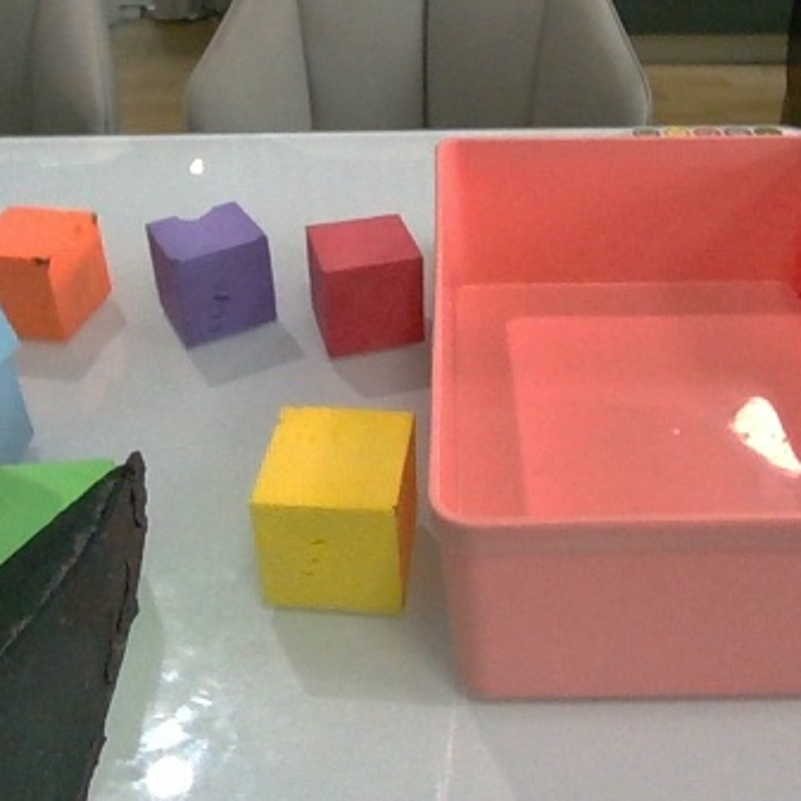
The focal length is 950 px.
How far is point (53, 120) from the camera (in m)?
0.993
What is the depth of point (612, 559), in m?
0.315
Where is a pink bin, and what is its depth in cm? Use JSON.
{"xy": [709, 362], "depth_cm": 55.3}
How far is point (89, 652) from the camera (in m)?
0.085
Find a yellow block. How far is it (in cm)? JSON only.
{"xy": [333, 497], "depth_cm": 37.6}
